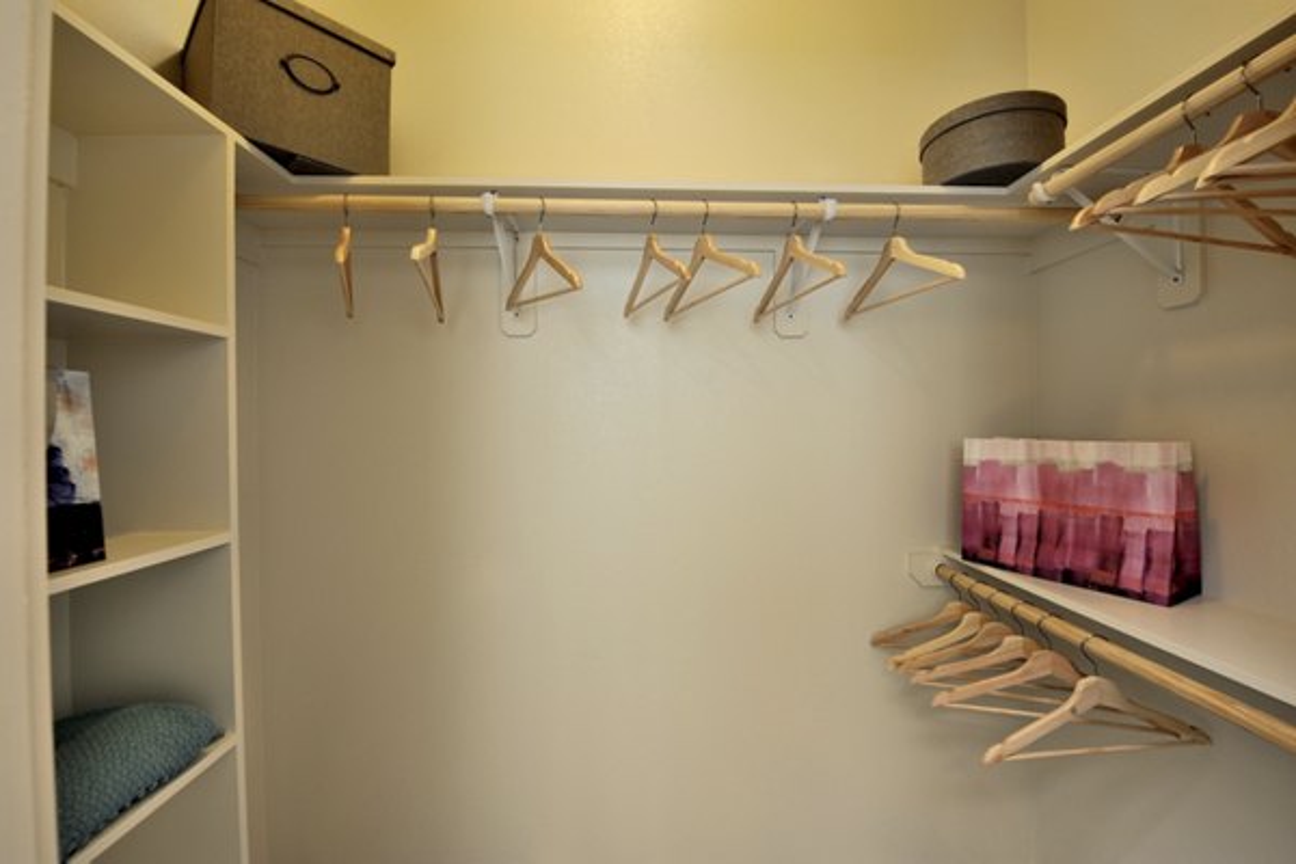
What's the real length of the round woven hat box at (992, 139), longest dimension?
Somewhere around 0.30 m.
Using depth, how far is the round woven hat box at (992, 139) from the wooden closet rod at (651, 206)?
The distance is about 0.70 m.
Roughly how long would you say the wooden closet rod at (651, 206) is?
1.73 m, roughly.
